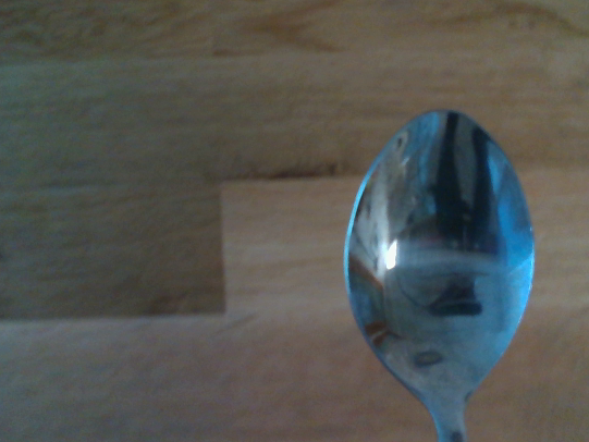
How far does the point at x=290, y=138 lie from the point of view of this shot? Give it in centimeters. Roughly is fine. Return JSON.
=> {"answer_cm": 23}
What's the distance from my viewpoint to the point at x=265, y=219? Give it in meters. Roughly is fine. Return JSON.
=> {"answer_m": 0.22}
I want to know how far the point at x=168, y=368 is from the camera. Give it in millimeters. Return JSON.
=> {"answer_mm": 220}
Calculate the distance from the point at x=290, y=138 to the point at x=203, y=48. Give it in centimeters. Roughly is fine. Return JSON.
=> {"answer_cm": 5}
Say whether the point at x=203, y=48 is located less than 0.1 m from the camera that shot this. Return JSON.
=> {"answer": false}
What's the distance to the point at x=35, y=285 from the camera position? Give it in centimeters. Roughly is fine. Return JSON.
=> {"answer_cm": 23}
